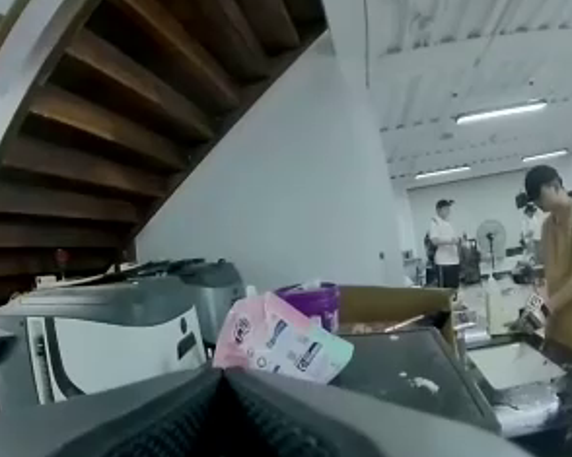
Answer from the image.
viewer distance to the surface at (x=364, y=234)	181 centimeters
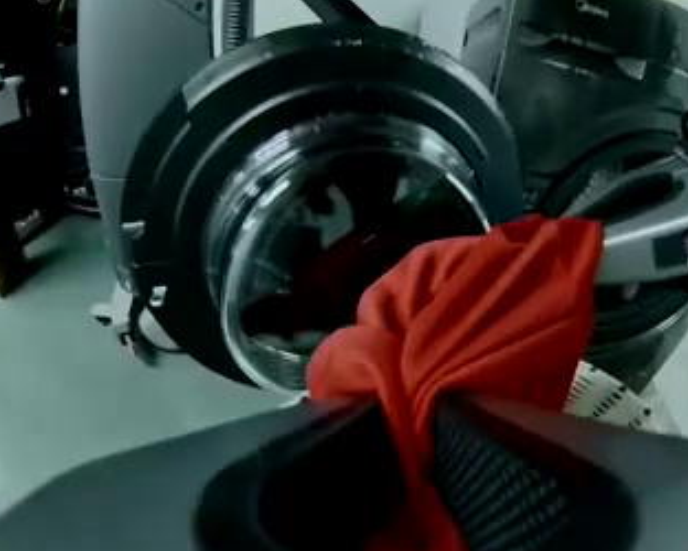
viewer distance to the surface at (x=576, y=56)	30 centimeters
